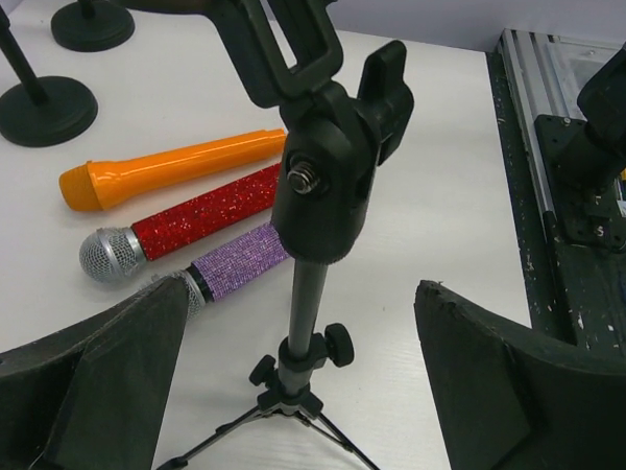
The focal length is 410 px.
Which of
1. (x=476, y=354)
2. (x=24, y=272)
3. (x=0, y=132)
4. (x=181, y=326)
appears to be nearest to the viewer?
(x=476, y=354)

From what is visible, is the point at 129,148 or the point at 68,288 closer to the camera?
the point at 68,288

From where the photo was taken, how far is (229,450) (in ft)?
1.01

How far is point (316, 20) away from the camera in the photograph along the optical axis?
11.2cm

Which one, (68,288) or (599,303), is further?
(599,303)

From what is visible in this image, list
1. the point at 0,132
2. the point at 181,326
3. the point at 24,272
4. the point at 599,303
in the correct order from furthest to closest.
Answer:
the point at 0,132 > the point at 599,303 > the point at 24,272 > the point at 181,326

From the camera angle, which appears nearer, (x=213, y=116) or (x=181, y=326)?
(x=181, y=326)

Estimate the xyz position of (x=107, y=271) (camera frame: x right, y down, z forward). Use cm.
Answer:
(-17.3, 3.0, 34.2)

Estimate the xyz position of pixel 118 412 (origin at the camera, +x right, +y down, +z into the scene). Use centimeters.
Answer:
(-4.5, 4.1, 9.4)

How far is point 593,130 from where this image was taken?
42.9cm

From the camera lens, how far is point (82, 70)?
529 mm

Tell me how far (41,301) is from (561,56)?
0.76 m

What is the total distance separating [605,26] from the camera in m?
0.64

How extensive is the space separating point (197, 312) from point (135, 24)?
0.47 m

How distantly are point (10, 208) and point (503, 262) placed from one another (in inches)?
19.84

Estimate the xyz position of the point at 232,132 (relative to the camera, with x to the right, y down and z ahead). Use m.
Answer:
(-0.096, -0.123, 0.489)

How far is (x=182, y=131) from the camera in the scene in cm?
48.3

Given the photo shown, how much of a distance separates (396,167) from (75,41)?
1.506ft

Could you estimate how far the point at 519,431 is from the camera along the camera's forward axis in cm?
7.8

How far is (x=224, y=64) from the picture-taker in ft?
1.83

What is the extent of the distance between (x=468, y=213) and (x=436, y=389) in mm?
360

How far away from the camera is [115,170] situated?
0.39m

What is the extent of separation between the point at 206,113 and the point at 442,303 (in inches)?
17.77
